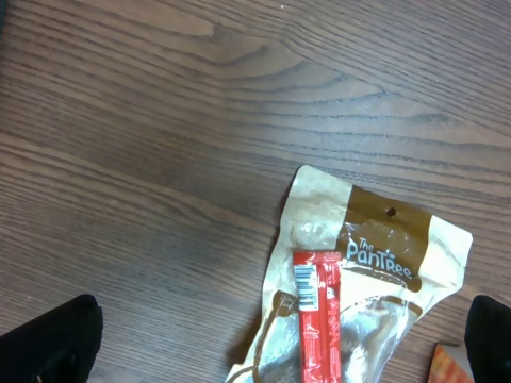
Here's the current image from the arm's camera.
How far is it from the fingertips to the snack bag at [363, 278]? Around 16.6 cm.
